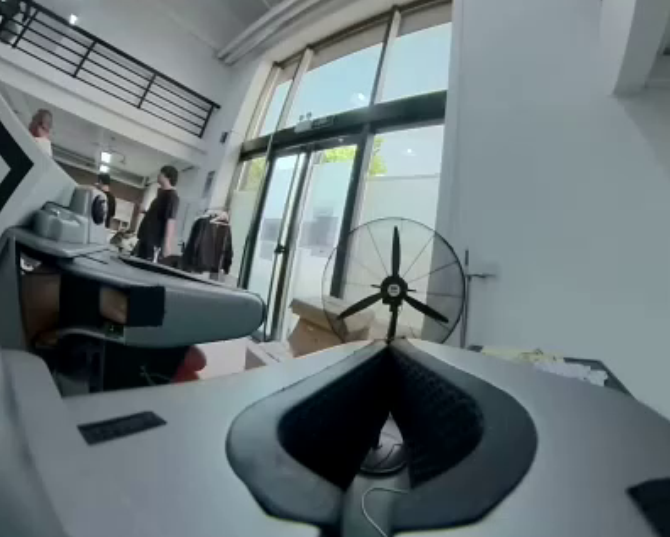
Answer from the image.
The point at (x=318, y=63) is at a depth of 2.97 m.
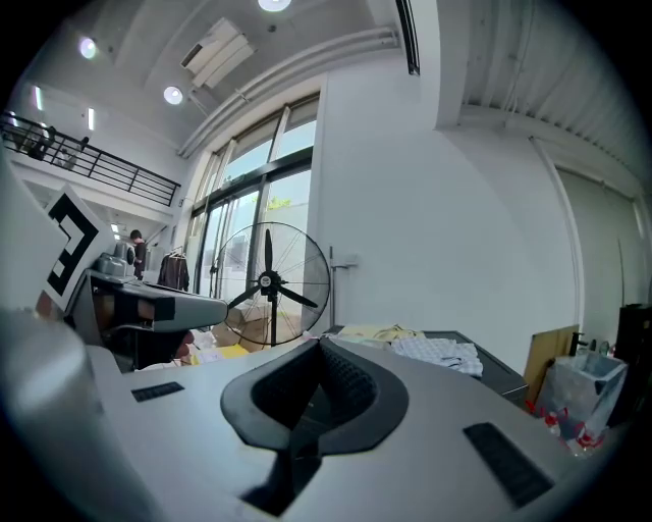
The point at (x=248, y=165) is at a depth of 2.24 m.
